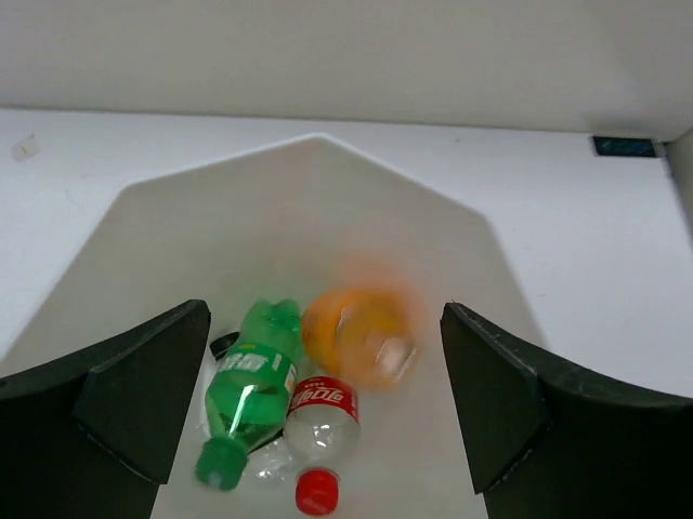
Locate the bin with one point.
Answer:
(162,238)

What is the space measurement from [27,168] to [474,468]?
20.49 inches

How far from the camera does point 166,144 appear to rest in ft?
1.580

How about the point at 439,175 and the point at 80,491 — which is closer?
the point at 80,491

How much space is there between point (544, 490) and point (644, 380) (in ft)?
1.766

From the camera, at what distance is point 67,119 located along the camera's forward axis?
1.550 ft

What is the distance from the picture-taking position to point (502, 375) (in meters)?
0.094

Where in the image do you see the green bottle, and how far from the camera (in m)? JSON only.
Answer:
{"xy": [251, 389], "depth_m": 0.295}

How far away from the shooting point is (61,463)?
0.238 feet

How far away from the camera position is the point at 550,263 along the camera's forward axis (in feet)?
1.699

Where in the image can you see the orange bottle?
[361, 335]

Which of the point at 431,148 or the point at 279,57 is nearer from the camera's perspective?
the point at 279,57

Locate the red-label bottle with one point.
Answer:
[321,416]

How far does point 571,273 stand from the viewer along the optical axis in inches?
20.44

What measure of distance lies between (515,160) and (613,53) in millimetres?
150

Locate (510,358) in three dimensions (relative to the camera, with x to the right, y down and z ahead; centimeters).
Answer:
(3.8, 2.1, 9.3)

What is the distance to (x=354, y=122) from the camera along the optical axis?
527 mm

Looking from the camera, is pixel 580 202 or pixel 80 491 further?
pixel 580 202

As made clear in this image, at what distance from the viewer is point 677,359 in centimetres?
51.3

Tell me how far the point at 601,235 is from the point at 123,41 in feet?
1.932

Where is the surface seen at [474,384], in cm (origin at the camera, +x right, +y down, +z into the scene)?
(3.7, 3.2, 11.3)
